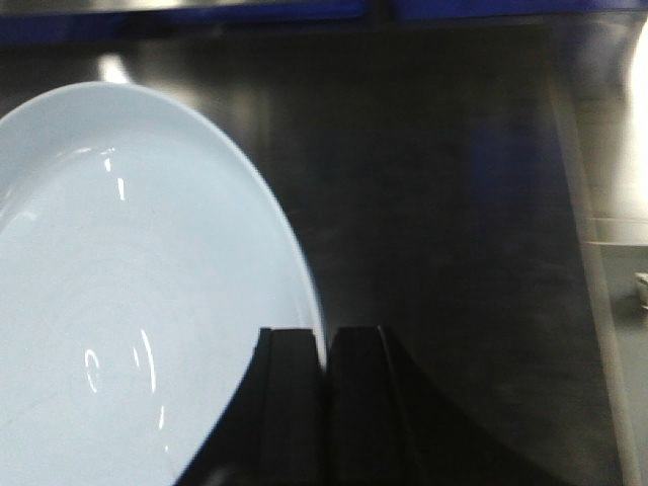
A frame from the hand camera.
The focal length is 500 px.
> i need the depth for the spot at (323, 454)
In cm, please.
roughly 7.7 cm
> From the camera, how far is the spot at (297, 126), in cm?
roughly 35.5 cm
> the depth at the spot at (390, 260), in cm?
roughly 30.3 cm
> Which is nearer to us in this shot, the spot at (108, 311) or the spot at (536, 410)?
the spot at (108, 311)
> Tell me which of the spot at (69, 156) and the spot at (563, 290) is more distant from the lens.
the spot at (563, 290)
